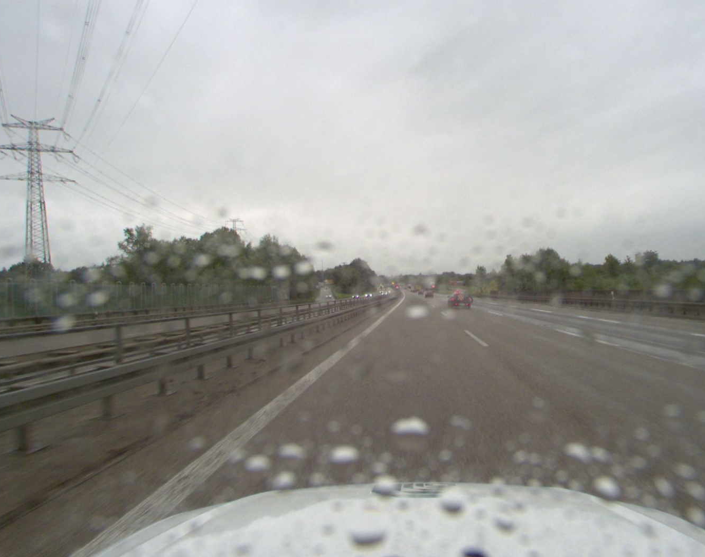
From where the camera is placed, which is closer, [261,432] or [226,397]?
[261,432]

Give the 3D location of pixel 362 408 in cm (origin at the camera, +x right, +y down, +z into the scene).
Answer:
(17, 175, 697)

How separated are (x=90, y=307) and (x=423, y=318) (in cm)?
2720

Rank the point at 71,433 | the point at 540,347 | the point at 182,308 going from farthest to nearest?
1. the point at 182,308
2. the point at 540,347
3. the point at 71,433

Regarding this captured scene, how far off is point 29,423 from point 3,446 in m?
0.97

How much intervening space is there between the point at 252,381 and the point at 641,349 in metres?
10.1

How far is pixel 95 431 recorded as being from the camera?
5920 mm

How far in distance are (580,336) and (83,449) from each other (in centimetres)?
1588

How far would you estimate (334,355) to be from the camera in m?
13.1

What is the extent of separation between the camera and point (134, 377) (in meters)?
6.42

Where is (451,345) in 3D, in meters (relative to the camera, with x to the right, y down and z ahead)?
(2.97, 1.93, 14.77)

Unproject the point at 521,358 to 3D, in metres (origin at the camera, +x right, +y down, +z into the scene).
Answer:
(4.01, 1.85, 11.63)

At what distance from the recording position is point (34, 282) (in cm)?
3648

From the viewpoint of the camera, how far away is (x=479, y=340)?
650 inches

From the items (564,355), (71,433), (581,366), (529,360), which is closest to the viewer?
(71,433)

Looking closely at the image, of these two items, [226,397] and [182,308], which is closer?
[226,397]

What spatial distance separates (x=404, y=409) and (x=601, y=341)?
10.7 m

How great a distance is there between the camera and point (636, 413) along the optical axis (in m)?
6.12

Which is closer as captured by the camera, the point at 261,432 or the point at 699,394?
the point at 261,432

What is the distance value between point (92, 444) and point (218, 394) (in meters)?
2.44

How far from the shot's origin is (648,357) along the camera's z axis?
11.2 metres

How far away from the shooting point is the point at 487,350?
43.9 feet

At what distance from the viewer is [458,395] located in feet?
24.6
